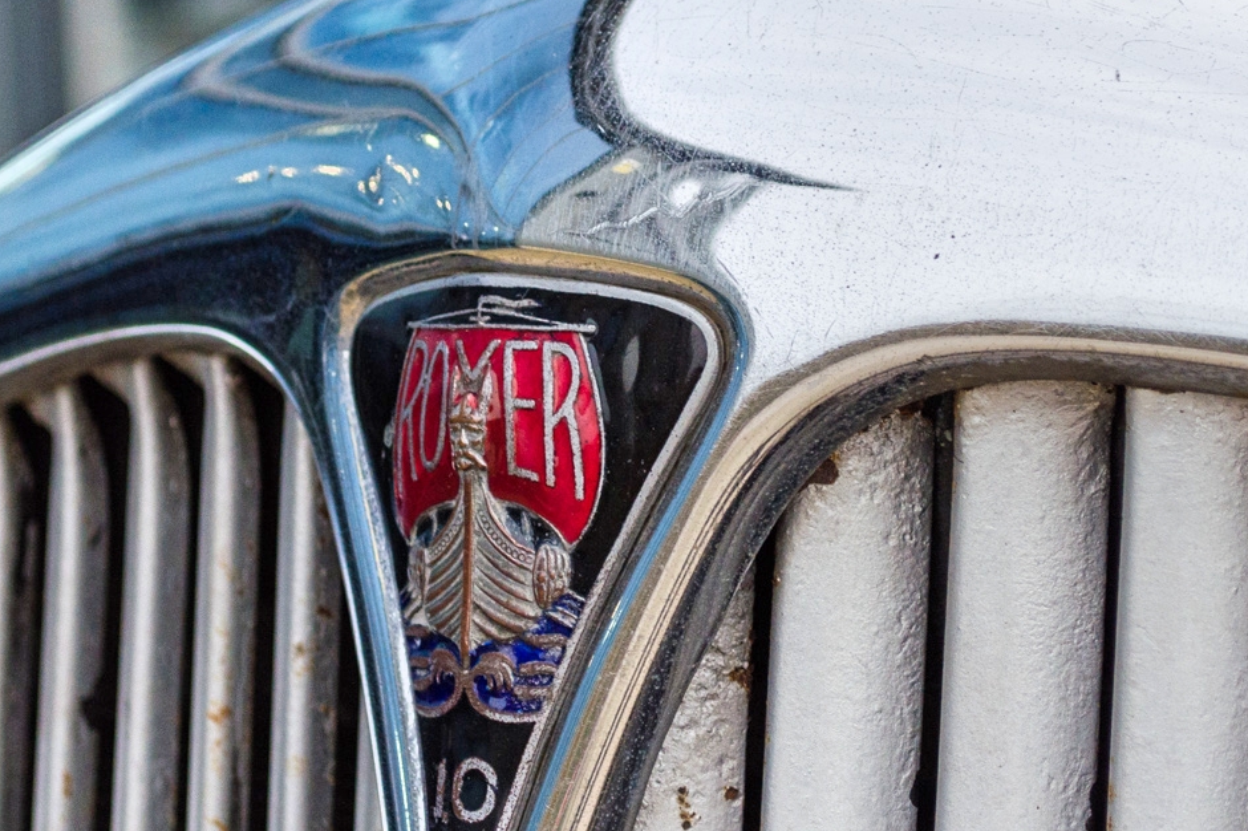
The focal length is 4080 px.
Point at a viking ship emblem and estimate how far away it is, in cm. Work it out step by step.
Location: (491, 502)
Endpoints: (486, 714), (502, 302)
Size in the image = sqrt((502 - 486)^2 + (714 - 302)^2) = 412 px
Real size ≈ 4.8 cm
Depth = focal length * real size / size in the image = 4080 * 4.8 / 412 = 47.5 cm
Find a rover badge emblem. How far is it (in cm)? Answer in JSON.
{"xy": [505, 522], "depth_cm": 47.5}
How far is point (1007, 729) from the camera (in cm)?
46.4
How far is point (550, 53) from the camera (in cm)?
48.9
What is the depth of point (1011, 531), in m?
0.460
